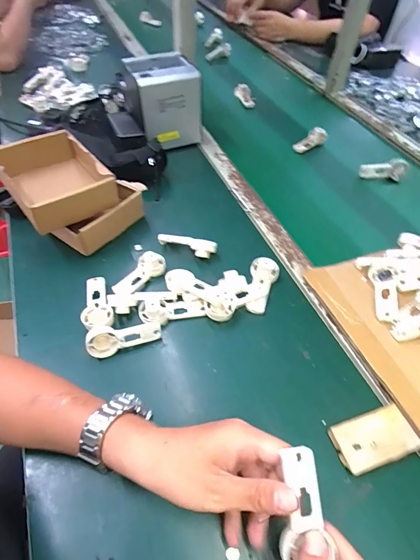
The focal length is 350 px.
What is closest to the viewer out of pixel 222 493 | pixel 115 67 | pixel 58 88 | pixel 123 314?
pixel 222 493

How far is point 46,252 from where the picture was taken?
0.575 m

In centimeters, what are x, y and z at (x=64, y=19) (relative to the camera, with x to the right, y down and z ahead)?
(-51.6, -92.6, 123.0)

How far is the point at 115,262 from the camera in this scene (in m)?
0.543

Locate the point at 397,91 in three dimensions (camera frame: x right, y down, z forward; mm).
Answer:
(525, -526, 966)

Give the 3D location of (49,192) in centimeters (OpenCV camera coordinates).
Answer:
(-27.4, -15.0, 59.0)

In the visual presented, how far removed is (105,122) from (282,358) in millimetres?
660

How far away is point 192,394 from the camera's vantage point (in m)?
0.420

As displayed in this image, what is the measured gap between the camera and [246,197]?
2.175 feet

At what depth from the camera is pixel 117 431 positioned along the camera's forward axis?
30.2cm

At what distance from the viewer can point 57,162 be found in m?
0.617

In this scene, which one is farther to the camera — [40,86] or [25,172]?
[40,86]

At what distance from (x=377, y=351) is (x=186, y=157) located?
0.528 meters

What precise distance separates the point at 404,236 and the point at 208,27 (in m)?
1.370

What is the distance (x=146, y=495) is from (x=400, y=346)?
349mm

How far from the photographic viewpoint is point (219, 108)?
737 millimetres

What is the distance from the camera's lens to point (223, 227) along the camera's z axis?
24.07 inches

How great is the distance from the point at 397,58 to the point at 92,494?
1.468m

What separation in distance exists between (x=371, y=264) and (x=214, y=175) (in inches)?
13.80

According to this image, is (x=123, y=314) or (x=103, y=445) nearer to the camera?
(x=103, y=445)

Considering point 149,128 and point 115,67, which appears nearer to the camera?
point 149,128

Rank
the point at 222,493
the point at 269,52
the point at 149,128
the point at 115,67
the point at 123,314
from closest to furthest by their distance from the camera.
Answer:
1. the point at 222,493
2. the point at 123,314
3. the point at 149,128
4. the point at 115,67
5. the point at 269,52

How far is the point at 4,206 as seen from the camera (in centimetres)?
60.3
